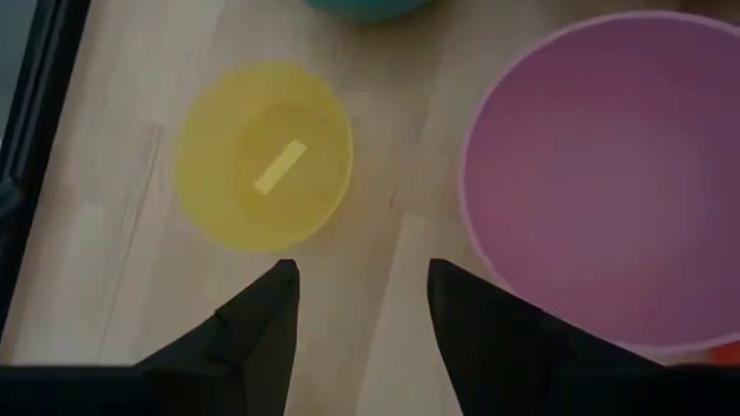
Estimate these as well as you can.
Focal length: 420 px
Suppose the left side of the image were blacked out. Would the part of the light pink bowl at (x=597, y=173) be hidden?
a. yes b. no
b. no
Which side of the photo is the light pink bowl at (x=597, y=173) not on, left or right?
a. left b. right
a. left
